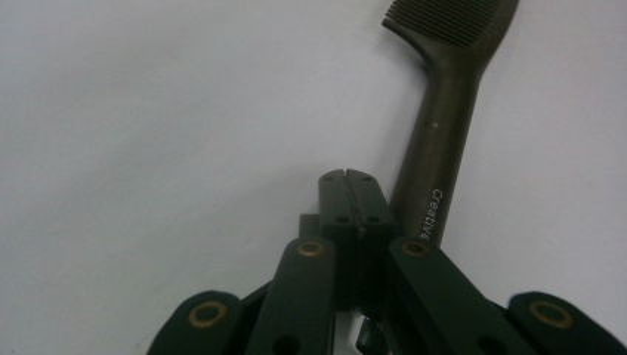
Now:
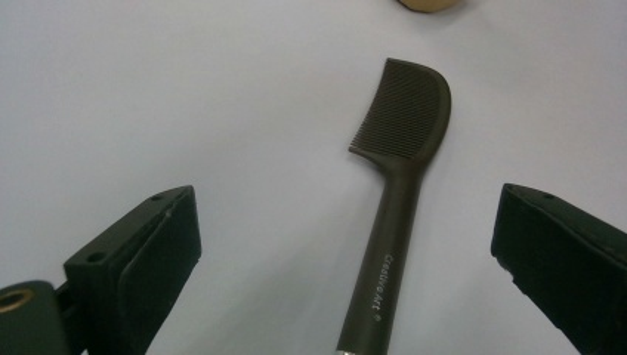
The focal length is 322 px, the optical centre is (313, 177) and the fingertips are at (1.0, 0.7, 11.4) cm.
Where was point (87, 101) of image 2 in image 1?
out of view
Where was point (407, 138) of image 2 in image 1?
[463, 18]
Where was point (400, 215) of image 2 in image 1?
[450, 129]
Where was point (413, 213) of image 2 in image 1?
[464, 127]
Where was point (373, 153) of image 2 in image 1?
[416, 33]
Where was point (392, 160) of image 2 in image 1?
[441, 48]
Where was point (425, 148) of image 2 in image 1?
[486, 37]
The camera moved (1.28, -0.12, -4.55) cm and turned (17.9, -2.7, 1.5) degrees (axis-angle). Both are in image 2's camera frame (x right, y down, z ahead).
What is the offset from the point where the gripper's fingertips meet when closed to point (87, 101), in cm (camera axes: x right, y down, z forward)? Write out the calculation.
Match in image 1: out of view, so can't triangulate
Depth by eye ≈ 20.3 cm
Right of the camera ≈ -14.4 cm
Down from the camera ≈ -4.9 cm
Offset = (right, down, depth) - fingertips = (-14.4, -4.9, 20.3) - (1.0, 0.7, 11.4) = (-15.4, -5.6, 8.9) cm
Would the fingertips close on that exact spot? no
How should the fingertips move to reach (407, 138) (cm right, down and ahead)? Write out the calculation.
Match in image 1: (463, 18)
Lens distortion: small
With the camera's turn undone = (463, 18) rotated by (-17.9, 2.7, -1.5) degrees = (464, 124)
Shift in x = 464 - 407 = 57 px
Pixels from centre = 464 - 313 = 151 px
Depth = (focal length · move right - pixels from centre · move ahead) / shift = (322 · 1.28 - 151 · (-4.55)) / 57 = (412.16 - (-687.05)) / 57 = 1099.21 / 57 = 19.3 cm
Right of the camera = (x - centre x) · depth / focal length = (407 - 313) · 19.3 / 322 = 5.6 cm
Down from the camera = (y - centre y) · depth / focal length = (138 - 177) · 19.3 / 322 = -2.3 cm
Offset = (right, down, depth) - fingertips = (5.6, -2.3, 19.3) - (1.0, 0.7, 11.4) = (4.6, -3.0, 7.9) cm
Would the fingertips close on that exact spot? no
